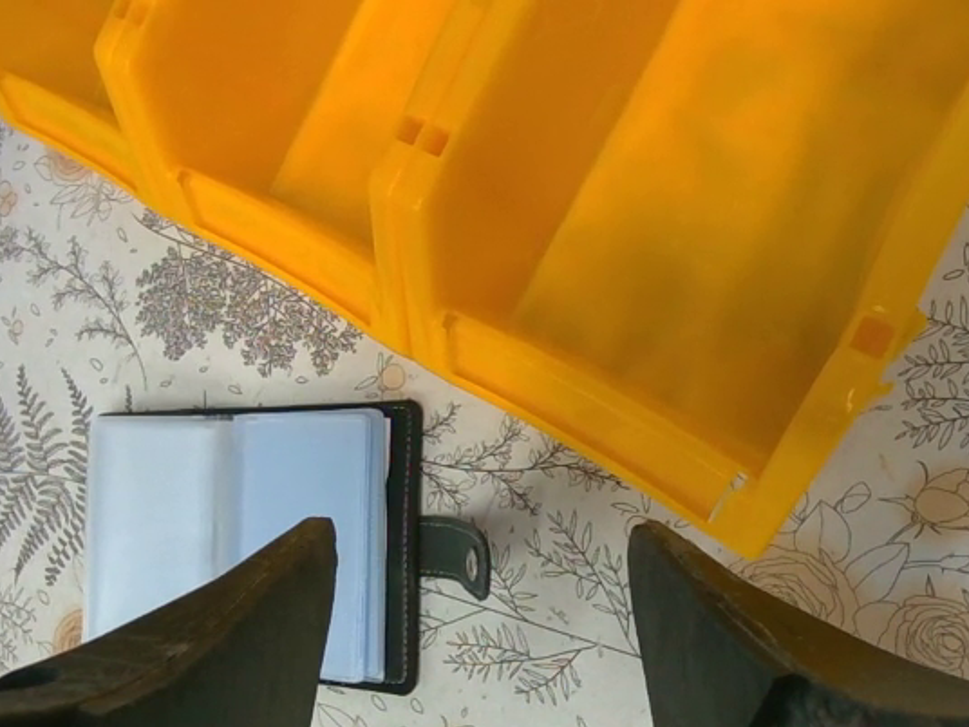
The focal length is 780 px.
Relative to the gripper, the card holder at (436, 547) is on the left.
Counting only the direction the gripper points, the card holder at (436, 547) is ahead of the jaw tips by 0.068 metres.
